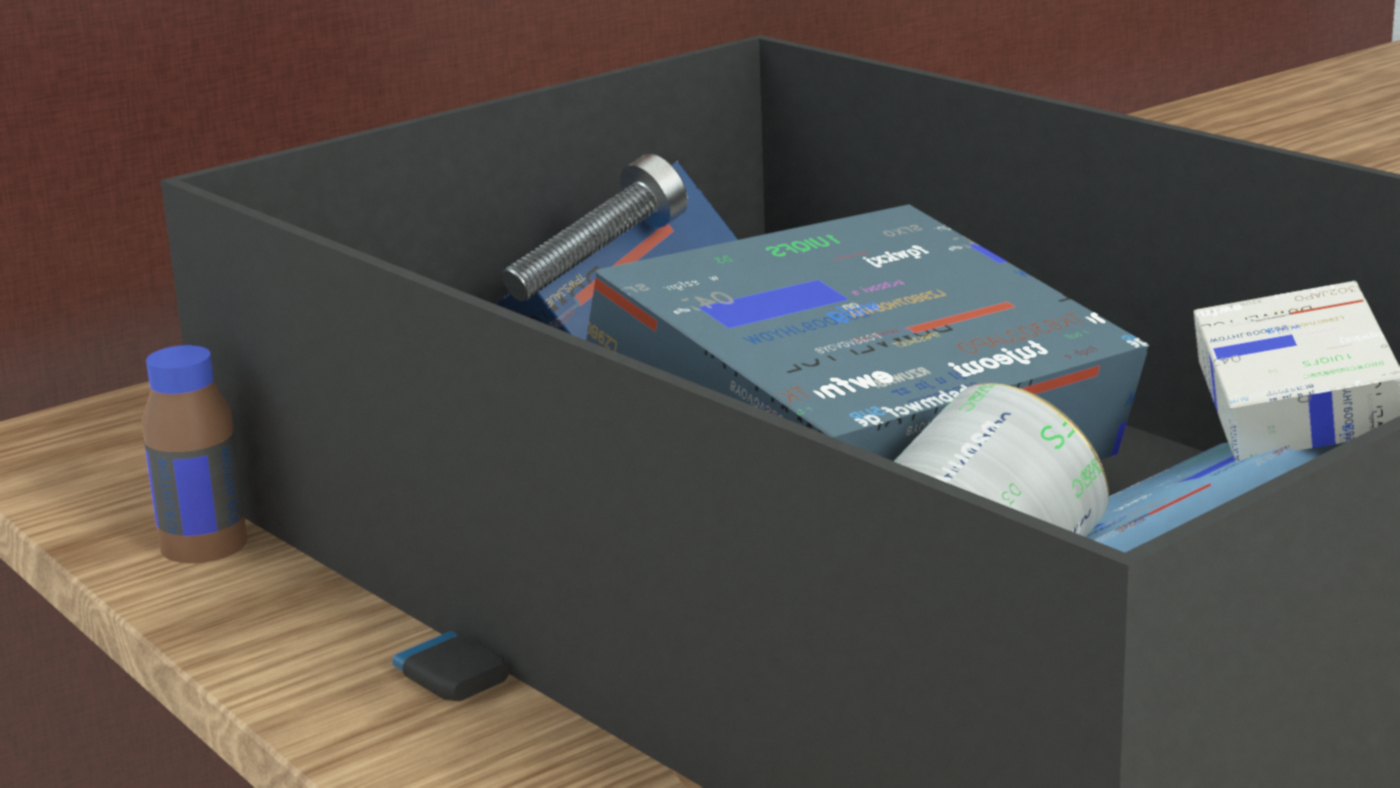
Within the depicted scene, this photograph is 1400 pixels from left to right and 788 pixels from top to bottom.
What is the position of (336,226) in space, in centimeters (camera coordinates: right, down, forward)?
(-19.0, -8.8, 115.7)

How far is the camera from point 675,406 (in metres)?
0.817

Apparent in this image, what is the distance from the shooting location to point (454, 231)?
47.59 inches

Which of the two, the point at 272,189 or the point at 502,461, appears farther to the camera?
the point at 272,189

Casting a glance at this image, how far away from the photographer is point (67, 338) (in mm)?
1374

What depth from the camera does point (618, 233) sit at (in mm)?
1163

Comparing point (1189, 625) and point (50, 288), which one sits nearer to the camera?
point (1189, 625)

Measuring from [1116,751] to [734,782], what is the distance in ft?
0.674

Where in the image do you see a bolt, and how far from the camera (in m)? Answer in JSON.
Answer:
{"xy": [637, 203], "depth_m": 1.168}

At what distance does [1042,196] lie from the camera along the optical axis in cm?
118.3

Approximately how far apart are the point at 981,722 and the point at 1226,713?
80mm

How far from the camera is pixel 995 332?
0.962 metres

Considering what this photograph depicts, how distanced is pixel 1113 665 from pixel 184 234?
0.578m

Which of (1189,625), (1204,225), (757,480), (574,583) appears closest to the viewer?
(1189,625)

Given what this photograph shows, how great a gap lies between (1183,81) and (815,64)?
0.754 metres

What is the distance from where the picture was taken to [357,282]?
38.20 inches

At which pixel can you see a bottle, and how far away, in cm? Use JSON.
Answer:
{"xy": [192, 459], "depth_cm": 105.8}

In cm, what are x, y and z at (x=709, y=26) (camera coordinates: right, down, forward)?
(0.7, -26.7, 161.1)

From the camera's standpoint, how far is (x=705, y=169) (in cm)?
132.0
